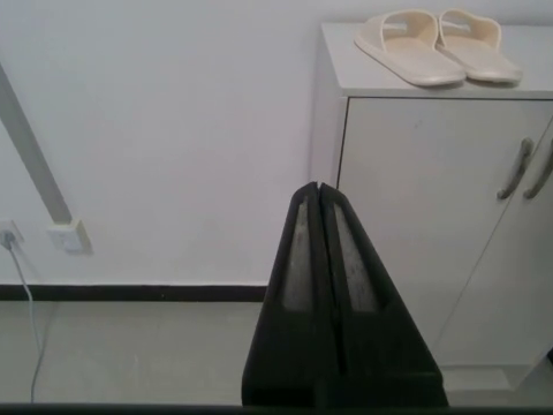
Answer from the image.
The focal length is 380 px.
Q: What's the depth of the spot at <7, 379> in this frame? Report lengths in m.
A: 0.787 m
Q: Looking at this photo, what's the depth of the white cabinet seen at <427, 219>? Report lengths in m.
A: 0.454 m
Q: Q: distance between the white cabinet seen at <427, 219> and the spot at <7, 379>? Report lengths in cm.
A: 88.9 cm
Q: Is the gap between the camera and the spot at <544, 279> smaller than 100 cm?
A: Yep
